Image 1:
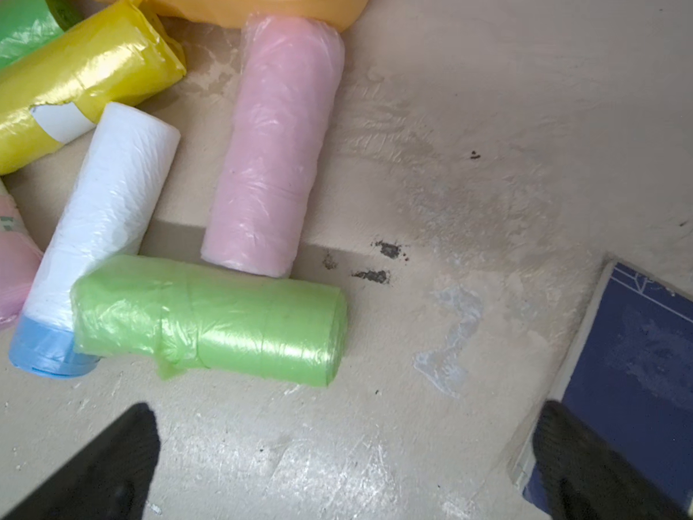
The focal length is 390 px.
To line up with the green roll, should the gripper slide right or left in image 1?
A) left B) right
A)
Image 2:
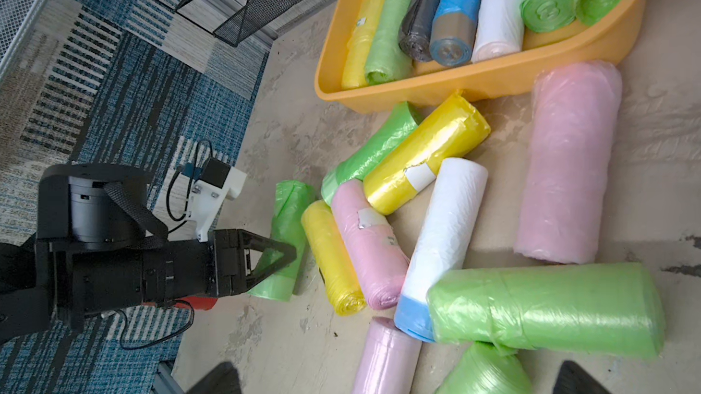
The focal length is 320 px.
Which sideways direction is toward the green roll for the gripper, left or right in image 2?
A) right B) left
A)
